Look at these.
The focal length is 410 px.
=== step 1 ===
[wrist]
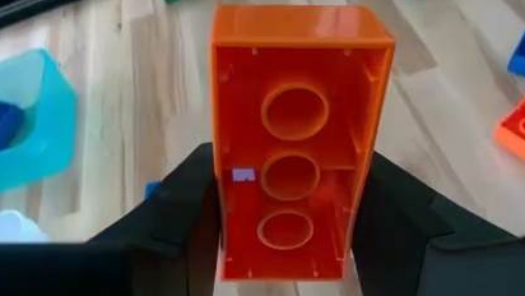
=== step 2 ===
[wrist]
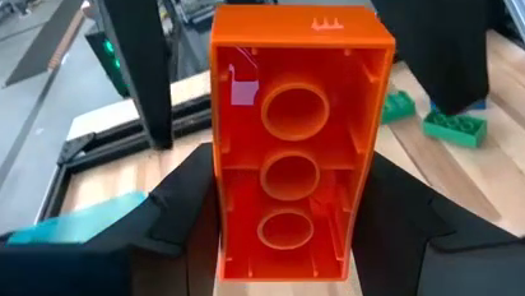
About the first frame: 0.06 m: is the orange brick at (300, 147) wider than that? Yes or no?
no
